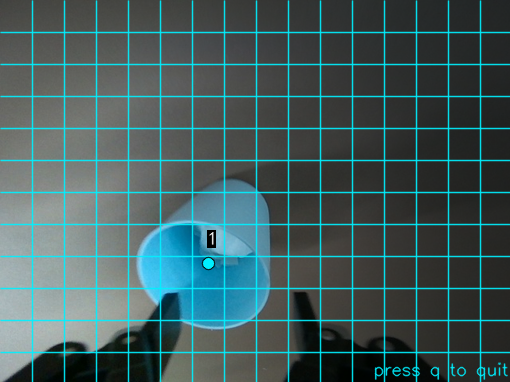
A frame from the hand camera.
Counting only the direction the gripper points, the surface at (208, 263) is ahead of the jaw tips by 6.3 cm.
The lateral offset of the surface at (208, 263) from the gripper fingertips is 2.4 cm to the left.
